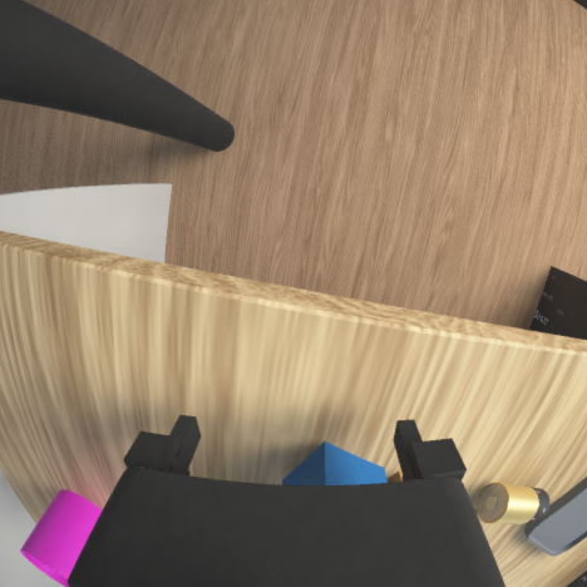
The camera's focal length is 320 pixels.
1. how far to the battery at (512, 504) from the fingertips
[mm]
around 173 mm
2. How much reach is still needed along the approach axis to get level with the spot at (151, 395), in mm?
around 22 mm
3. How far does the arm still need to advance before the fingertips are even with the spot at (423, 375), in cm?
around 2.1 cm
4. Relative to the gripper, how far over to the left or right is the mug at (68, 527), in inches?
left 8.8 in
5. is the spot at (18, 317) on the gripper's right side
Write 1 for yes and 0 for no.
0
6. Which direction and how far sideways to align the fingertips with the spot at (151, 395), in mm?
left 88 mm
